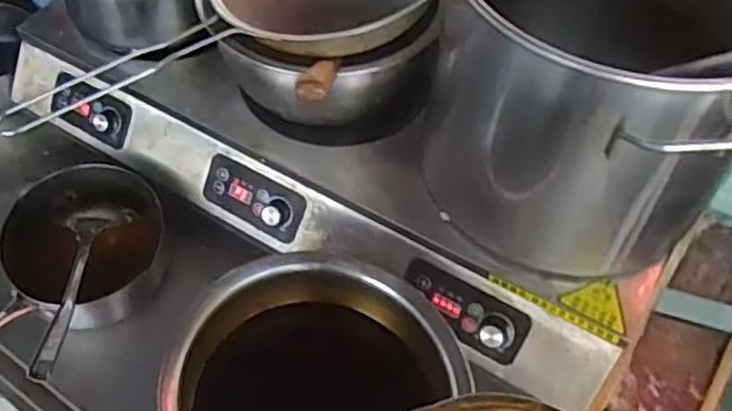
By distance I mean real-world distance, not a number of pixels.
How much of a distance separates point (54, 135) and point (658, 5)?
0.83 m

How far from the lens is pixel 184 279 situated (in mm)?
926

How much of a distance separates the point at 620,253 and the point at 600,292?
0.06m

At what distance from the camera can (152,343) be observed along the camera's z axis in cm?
90.7

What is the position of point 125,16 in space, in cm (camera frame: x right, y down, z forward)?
(-32.1, -25.2, 90.9)

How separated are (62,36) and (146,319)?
418 mm

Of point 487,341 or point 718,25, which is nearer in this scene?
point 718,25

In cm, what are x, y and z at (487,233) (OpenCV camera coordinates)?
(12.0, 2.7, 78.6)

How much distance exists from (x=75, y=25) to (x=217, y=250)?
37.5cm

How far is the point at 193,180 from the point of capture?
35.55 inches

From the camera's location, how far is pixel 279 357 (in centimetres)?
101.0

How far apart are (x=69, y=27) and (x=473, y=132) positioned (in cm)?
60.2

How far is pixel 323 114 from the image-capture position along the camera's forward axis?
0.83m

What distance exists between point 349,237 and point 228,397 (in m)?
0.33

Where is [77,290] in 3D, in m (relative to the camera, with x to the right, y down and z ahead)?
(-0.335, 0.099, 0.799)

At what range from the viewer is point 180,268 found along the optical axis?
3.053 ft

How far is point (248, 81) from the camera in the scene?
81.4cm

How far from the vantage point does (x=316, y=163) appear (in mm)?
859

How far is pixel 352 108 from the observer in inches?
32.51
